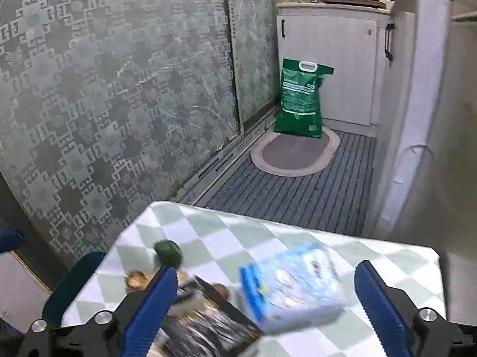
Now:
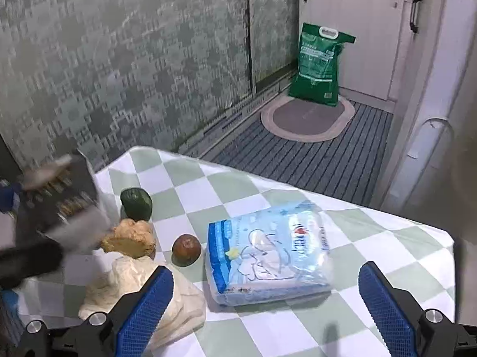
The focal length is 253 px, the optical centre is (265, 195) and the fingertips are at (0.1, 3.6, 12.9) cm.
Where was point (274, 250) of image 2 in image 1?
[297, 284]
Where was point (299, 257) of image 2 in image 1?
[318, 287]
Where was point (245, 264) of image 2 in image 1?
[275, 297]
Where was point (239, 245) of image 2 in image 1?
[268, 283]
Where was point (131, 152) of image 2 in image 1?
[152, 206]
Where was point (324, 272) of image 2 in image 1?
[338, 296]
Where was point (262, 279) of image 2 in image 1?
[291, 307]
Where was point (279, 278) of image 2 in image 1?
[304, 304]
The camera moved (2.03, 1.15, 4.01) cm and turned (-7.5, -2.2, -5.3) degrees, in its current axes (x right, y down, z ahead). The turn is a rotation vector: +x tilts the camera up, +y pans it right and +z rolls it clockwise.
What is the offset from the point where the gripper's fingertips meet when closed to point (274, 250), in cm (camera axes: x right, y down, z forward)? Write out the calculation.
In image 1: (297, 284)
Lens distortion: small
Without the rotation = (297, 284) rotated by (7.5, 2.2, 5.3) degrees = (299, 251)
Disparity in x = 299 − 274 = 25 px
Pixels from centre = 299 − 265 = 34 px
Depth = (focal length × move right − pixels from centre × move ahead) / disparity = (253 × 2.03 − 34 × 4.01) / 25 = (513.59 − 136.34) / 25 = 377.25 / 25 = 15.1 cm
Right of the camera = (x − centre x) × depth / focal length = (274 − 265) × 15.1 / 253 = 0.5 cm
Down from the camera = (y − centre y) × depth / focal length = (250 − 195) × 15.1 / 253 = 3.3 cm
From the fingertips = (right, down, depth) − fingertips = (0.5, 3.3, 15.1) − (0.1, 3.6, 12.9) = (0.4, -0.3, 2.2) cm
Between the fingers? no
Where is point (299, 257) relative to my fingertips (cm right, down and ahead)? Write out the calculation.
In image 1: (318, 287)
Lens distortion: too large to triangulate
Depth ≈ 13.8 cm
Right of the camera = (x − centre x) × depth / focal length = (299 − 265) × 13.8 / 253 = 1.9 cm
Down from the camera = (y − centre y) × depth / focal length = (257 − 195) × 13.8 / 253 = 3.4 cm
From the fingertips = (right, down, depth) − fingertips = (1.9, 3.4, 13.8) − (0.1, 3.6, 12.9) = (1.8, -0.2, 0.9) cm
Between the fingers? maybe
